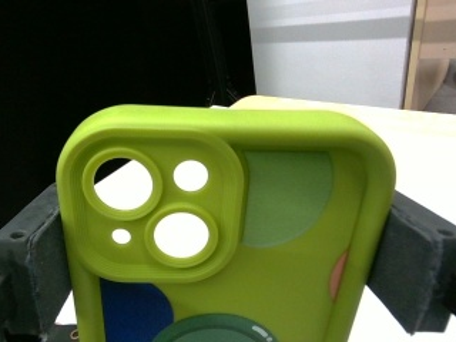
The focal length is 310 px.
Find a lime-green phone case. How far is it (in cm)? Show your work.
Position in the image: (288, 204)
Endpoints: (63, 223), (382, 223)
Size in the image = 382 - 63 = 319 px
True size ≈ 7.8 cm
Distance = focal length · true size / size in the image = 310 · 7.8 / 319 = 7.6 cm
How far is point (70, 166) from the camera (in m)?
0.069
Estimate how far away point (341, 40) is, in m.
1.323
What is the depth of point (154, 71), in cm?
134.3
